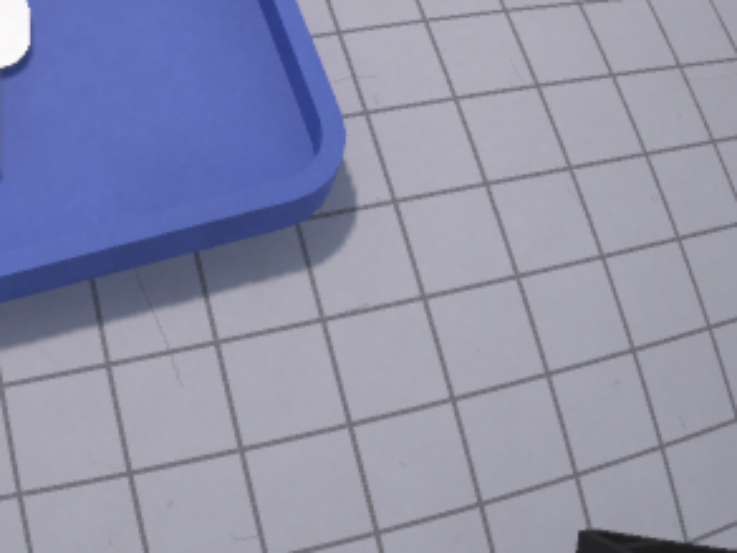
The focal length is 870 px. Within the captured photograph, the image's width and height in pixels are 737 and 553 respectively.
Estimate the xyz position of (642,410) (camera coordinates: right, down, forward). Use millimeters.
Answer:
(65, 31, 197)

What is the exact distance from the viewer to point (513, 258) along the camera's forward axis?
20.2cm

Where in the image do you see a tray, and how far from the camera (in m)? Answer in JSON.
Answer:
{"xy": [87, 119], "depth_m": 0.190}

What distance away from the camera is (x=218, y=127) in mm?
195

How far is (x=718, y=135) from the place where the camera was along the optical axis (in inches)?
8.91

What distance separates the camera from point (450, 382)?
0.190 meters

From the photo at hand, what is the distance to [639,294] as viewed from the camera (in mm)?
206

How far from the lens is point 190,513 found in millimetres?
170

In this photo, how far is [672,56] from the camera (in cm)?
23.2

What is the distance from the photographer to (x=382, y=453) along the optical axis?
0.597ft
